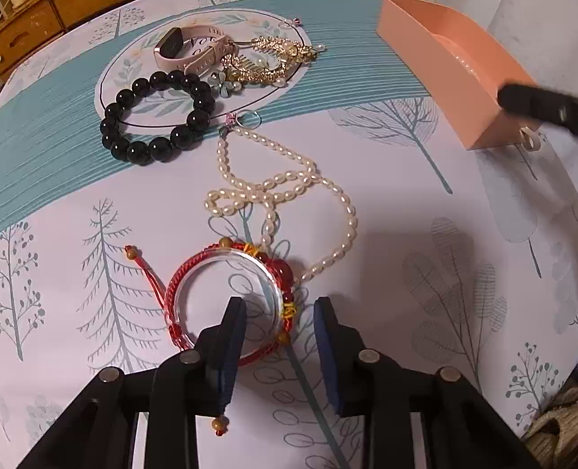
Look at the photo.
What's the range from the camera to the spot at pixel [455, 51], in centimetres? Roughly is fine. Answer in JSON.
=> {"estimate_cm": 23}
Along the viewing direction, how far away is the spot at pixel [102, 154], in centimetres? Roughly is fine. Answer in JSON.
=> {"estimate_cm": 16}
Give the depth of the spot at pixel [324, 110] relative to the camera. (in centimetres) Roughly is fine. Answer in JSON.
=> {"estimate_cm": 18}
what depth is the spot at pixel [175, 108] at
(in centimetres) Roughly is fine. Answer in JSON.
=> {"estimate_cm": 17}
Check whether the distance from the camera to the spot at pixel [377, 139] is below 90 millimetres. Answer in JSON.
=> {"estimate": false}
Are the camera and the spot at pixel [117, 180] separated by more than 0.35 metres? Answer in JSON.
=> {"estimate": false}
